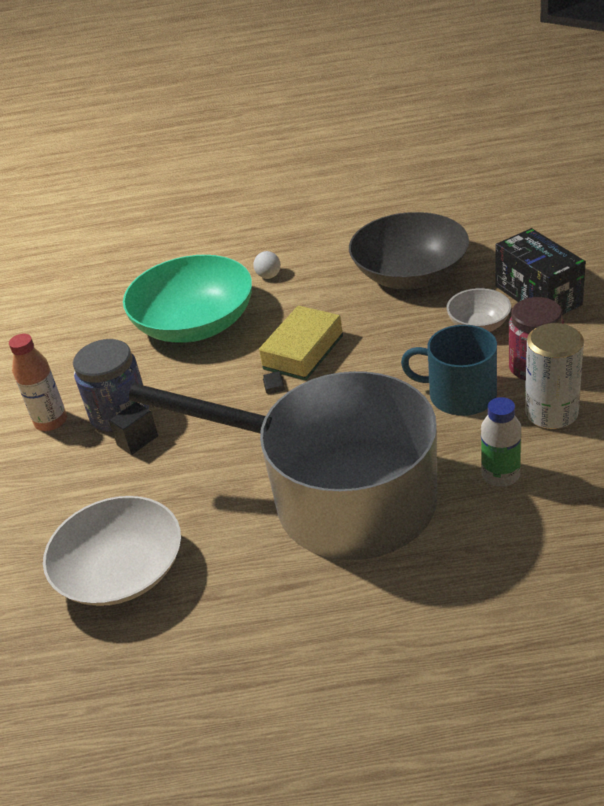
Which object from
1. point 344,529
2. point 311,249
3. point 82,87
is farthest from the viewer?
point 82,87

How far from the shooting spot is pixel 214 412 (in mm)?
1169

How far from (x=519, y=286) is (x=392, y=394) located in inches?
13.79

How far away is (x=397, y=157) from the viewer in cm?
184.5

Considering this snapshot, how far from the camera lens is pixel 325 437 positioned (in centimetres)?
126.2

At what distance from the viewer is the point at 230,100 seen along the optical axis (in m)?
2.13

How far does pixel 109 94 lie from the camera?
7.344 ft

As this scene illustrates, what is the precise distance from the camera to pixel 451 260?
1.54m

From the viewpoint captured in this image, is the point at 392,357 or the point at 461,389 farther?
the point at 392,357

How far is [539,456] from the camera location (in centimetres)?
122.1

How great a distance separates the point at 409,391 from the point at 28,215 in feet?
3.23

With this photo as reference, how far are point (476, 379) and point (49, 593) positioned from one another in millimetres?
576

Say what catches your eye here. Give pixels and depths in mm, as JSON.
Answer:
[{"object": "plug", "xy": [273, 382], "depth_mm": 1377}, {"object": "ball", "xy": [267, 264], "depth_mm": 1563}]

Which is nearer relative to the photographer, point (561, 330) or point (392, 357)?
point (561, 330)

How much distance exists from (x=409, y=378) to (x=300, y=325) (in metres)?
0.18

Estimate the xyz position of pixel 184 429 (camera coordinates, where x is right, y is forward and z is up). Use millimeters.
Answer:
(-158, 1342, -35)

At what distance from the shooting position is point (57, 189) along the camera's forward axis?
1.92 m

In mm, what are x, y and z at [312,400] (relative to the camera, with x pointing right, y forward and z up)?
(13, 1220, 3)
